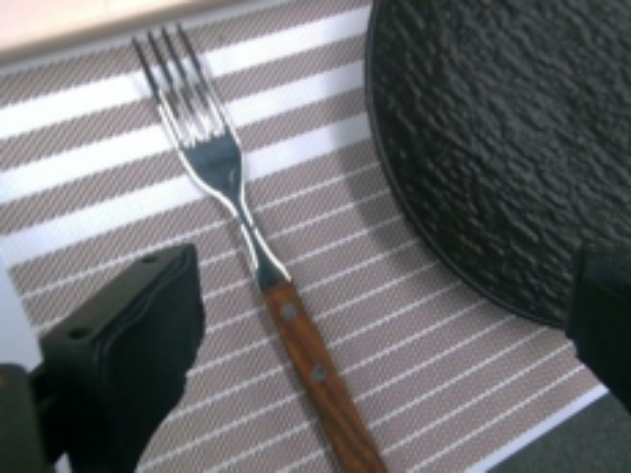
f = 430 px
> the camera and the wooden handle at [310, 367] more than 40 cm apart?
No.
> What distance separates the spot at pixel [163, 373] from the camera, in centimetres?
7.9 cm.
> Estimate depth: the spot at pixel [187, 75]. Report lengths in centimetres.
17.7 cm.
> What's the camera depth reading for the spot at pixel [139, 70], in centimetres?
17.4 cm.
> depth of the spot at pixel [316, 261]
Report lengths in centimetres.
18.1 cm.
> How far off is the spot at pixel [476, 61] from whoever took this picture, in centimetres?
18.8 cm.
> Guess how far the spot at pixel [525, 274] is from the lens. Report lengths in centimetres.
17.9 cm.
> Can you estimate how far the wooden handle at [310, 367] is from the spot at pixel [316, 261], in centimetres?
4.3 cm.
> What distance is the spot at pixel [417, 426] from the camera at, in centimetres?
18.3 cm.
